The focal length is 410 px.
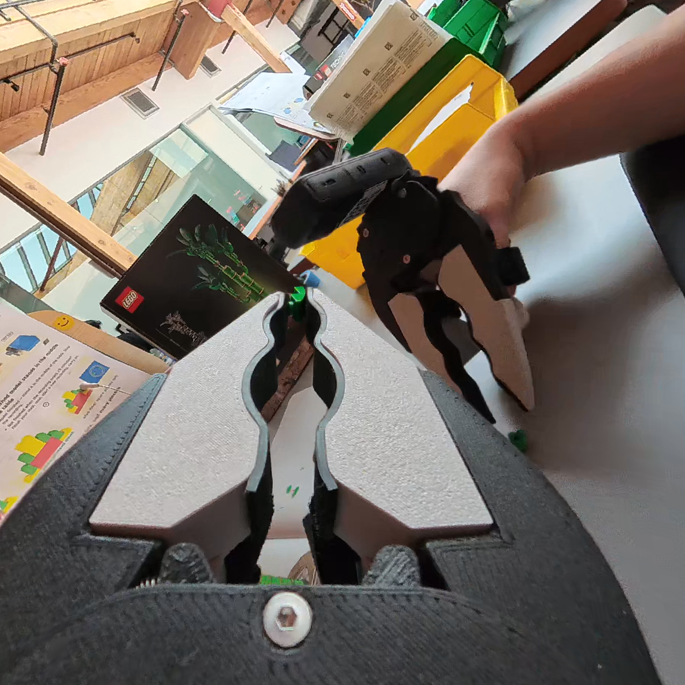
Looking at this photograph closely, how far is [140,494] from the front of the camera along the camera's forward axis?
0.067 metres

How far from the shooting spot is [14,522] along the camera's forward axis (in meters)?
0.061

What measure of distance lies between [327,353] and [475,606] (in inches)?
2.36

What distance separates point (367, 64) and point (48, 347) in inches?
26.69

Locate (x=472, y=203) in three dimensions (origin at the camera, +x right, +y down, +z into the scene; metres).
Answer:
(0.085, -0.094, 0.285)

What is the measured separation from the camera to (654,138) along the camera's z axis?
0.282 m

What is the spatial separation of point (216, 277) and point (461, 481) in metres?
0.509

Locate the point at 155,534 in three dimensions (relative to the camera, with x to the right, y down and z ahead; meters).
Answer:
(-0.029, 0.030, 0.062)

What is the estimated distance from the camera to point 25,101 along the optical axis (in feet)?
13.927

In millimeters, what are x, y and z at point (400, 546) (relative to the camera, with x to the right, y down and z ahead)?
(8, 31, 65)

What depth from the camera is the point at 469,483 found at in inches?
2.92

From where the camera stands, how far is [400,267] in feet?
0.920

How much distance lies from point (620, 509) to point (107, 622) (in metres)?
0.215

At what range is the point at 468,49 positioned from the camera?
65.9cm

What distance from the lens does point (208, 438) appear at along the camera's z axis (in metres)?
0.078

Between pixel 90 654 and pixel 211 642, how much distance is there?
1.4cm

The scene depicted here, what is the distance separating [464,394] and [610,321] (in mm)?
95

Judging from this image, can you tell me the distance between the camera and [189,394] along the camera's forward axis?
8.7cm
